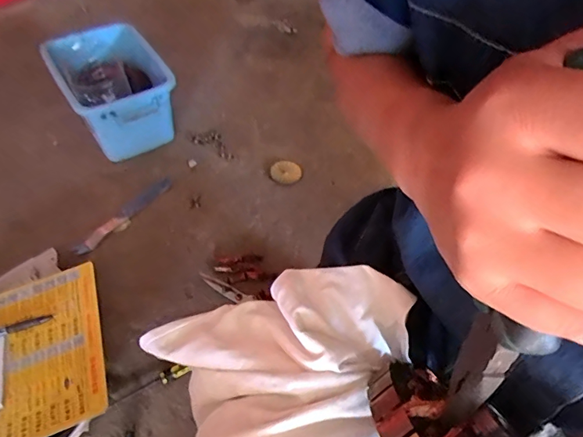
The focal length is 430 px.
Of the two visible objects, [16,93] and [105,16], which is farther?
[105,16]

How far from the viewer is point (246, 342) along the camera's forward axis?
31.9cm

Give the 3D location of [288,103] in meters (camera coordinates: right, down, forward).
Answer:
(-0.006, -0.289, 1.079)

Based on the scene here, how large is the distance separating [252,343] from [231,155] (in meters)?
0.67

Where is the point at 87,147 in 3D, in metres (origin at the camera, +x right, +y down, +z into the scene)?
(-0.427, -0.150, 0.920)

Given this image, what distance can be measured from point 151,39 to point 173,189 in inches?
22.19

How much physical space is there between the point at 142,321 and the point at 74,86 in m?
0.43

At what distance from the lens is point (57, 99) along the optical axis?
102.4 cm

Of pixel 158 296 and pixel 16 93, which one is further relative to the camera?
pixel 16 93

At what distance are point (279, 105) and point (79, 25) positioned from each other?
0.72 meters

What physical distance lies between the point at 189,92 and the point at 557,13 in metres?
0.93

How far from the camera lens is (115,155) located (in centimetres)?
88.4

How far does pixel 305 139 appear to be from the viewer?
3.312 ft

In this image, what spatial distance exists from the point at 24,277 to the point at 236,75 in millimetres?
671

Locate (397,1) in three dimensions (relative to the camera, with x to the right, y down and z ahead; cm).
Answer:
(6.5, -13.2, 26.1)

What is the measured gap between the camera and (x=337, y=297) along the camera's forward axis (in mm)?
320

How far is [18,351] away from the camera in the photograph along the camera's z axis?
55.3cm

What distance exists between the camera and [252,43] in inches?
47.46

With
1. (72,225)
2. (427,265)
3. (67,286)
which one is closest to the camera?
(427,265)

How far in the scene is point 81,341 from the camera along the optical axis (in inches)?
21.70

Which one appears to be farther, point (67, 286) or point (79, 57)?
point (79, 57)

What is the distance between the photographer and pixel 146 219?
81.8 centimetres

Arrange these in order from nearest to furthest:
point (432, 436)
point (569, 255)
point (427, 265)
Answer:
point (569, 255)
point (432, 436)
point (427, 265)
